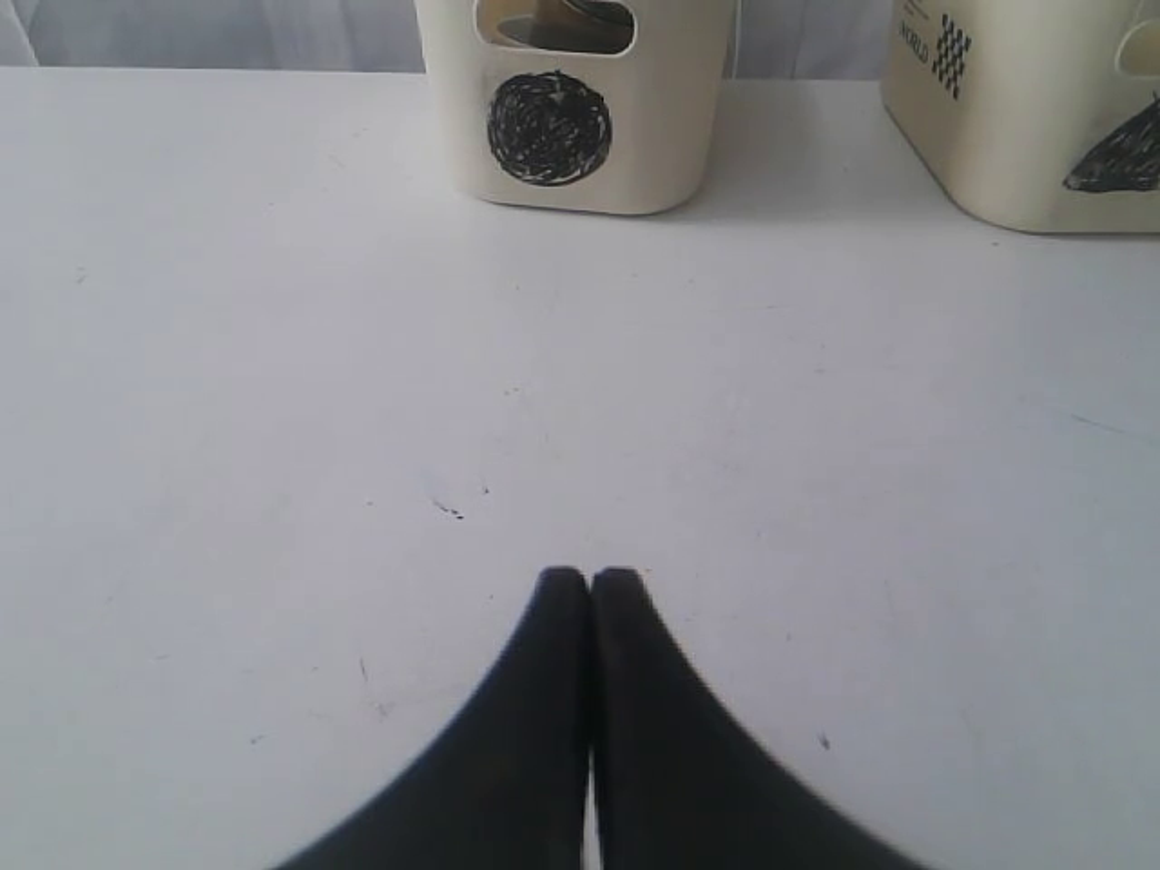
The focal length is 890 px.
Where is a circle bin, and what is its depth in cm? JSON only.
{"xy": [577, 104], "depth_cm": 45.3}
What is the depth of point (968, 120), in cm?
48.2
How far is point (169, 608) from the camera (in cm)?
29.2
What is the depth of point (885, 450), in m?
0.361
